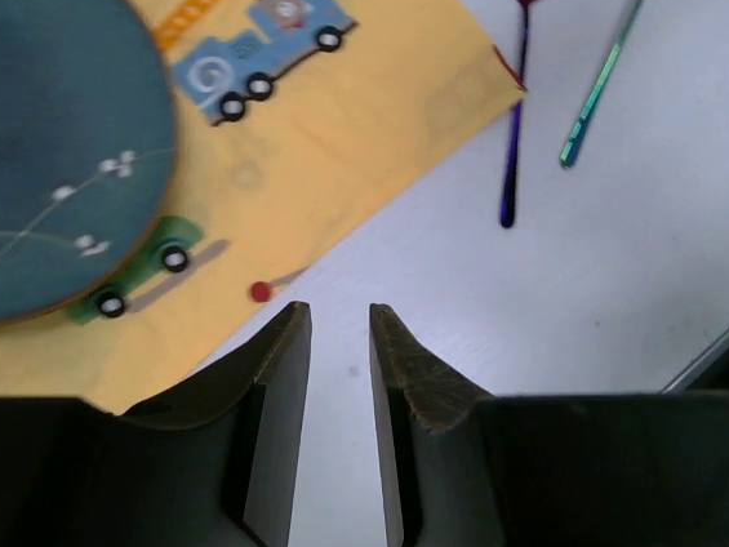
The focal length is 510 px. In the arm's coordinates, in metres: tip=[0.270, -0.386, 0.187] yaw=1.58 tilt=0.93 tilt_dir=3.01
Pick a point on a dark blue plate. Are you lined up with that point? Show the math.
Dark blue plate: at (58, 121)
Going straight down, the gripper lands at: (299, 290)
Gap right in the picture ≈ -0.138 m
Gap up in the picture ≈ 0.099 m
Picture right, in the arm's axes = (cos(yaw), sin(yaw)) = (cos(1.58), sin(1.58)) = (-0.009, 1.000)
Picture up, in the arm's axes = (-sin(yaw), cos(yaw)) = (-1.000, -0.009)
Move = gap right × picture right + gap up × picture up = -0.138 × (-0.009, 1.000) + 0.099 × (-1.000, -0.009) = (-0.098, -0.139) m
Goal = tip + move = (0.270, -0.386) + (-0.098, -0.139) = (0.172, -0.525) m
Length of the move = √((-0.098)² + (-0.139)²) = 0.170 m
Lined up (within 0.02 m)? 0.170 ≥ 0.02, so no
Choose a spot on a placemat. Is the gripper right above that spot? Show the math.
Placemat: at (330, 69)
Going straight down, the gripper lands at: (299, 290)
Gap right in the picture ≈ 0.020 m
Gap up in the picture ≈ 0.142 m
Picture right, in the arm's axes = (cos(yaw), sin(yaw)) = (cos(1.58), sin(1.58)) = (-0.009, 1.000)
Picture up, in the arm's axes = (-sin(yaw), cos(yaw)) = (-1.000, -0.009)
Move = gap right × picture right + gap up × picture up = 0.020 × (-0.009, 1.000) + 0.142 × (-1.000, -0.009) = (-0.142, 0.019) m
Goal = tip + move = (0.270, -0.386) + (-0.142, 0.019) = (0.128, -0.367) m
Length of the move = √((-0.142)² + 0.019²) = 0.143 m
Lined up (within 0.02 m)? 0.143 ≥ 0.02, so no
